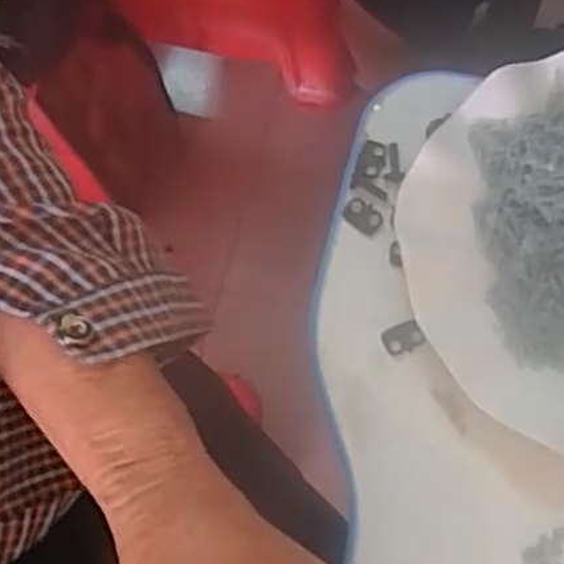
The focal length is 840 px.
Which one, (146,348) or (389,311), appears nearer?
(146,348)

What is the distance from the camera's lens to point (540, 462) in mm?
350

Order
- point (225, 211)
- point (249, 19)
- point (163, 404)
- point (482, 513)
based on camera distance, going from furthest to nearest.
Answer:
1. point (225, 211)
2. point (249, 19)
3. point (482, 513)
4. point (163, 404)

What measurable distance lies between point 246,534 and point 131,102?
82.8 cm

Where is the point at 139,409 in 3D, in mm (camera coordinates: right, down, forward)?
(-51, 46, 304)

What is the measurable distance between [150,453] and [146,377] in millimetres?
31

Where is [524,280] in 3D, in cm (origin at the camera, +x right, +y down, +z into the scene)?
(10.7, -0.1, 36.4)

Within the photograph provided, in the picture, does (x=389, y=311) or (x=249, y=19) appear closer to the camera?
(x=389, y=311)

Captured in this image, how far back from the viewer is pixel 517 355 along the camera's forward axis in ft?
1.160

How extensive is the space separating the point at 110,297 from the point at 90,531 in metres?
0.233

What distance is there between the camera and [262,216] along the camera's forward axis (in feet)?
3.596

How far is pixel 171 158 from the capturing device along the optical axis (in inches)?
43.96

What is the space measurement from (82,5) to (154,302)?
561mm

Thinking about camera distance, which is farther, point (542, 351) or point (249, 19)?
point (249, 19)

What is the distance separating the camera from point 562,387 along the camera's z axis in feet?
1.148

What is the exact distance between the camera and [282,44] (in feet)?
3.263

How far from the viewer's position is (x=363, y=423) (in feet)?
1.197

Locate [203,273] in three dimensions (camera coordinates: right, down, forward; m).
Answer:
(-0.097, -0.010, 1.063)

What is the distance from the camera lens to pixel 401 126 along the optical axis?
39.8 cm

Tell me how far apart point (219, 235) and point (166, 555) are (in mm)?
836

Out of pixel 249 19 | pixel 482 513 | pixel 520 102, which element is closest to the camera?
pixel 482 513

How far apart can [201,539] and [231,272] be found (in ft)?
2.625

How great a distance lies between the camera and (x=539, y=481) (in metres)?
0.348
